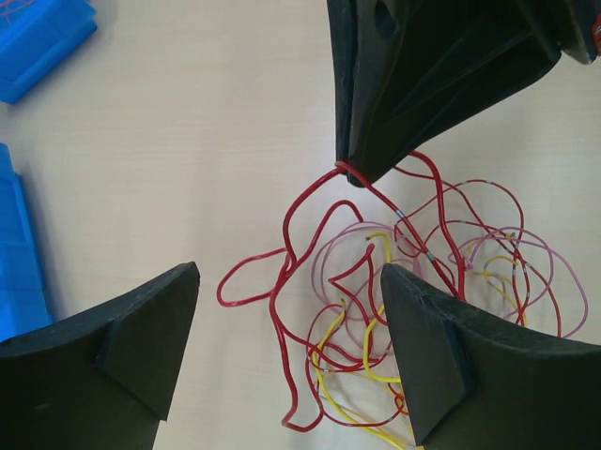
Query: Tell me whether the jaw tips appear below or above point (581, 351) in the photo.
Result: Above.
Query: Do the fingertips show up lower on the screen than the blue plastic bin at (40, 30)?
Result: Yes.
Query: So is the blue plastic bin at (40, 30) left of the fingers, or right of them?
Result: Left.
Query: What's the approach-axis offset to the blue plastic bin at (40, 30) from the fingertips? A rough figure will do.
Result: 27 cm.
